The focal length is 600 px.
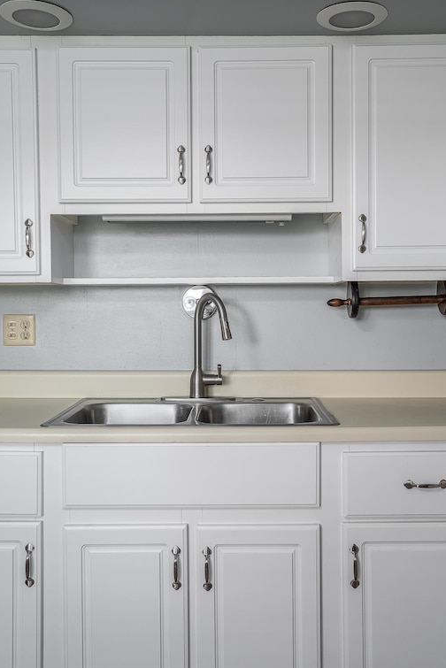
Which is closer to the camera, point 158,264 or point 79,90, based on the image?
point 79,90

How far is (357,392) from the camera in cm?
220

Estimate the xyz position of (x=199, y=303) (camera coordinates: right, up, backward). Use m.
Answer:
(-0.08, 0.11, -2.10)

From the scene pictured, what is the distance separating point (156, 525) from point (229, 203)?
1.01 metres

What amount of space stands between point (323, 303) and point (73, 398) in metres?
0.99

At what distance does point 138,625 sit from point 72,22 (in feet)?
5.81

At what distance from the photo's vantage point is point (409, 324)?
88.7 inches

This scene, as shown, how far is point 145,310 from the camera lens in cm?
228

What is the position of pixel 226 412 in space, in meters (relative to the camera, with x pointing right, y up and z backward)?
(0.01, -0.28, -2.13)

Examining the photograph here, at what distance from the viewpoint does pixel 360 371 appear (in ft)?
7.29

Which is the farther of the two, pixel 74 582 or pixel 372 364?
pixel 372 364

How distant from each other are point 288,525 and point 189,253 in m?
1.08

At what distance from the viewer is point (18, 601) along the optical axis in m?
1.67

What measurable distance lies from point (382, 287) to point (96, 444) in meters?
1.22

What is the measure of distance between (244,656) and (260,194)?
1.37 meters

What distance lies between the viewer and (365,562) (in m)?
1.65

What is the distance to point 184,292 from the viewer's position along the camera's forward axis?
2.27m

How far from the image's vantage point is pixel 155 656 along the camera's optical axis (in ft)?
5.43

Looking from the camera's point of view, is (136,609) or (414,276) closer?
(136,609)

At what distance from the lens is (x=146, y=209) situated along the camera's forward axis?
1956 mm

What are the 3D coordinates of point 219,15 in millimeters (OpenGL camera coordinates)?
(-12, 946, -1779)
